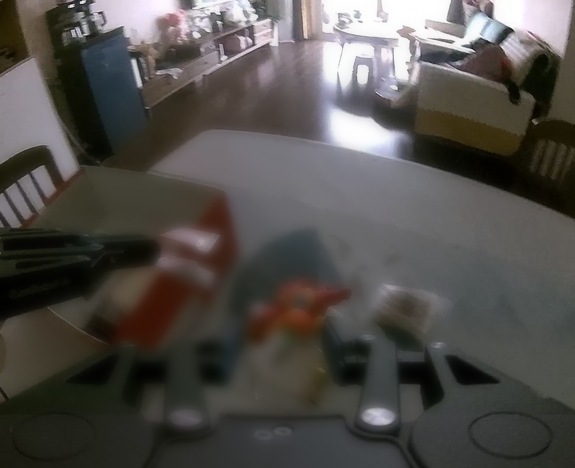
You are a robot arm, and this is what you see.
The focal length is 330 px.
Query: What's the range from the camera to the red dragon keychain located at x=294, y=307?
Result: 0.14 m
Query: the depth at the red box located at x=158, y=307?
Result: 0.29 m
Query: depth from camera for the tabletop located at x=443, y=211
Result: 0.48 m
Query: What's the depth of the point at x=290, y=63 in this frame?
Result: 3.45 m
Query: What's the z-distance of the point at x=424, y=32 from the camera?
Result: 3.24 m
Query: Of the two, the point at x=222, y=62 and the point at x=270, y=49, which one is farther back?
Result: the point at x=270, y=49
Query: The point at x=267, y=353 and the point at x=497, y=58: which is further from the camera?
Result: the point at x=497, y=58
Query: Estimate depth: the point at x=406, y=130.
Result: 2.22 m
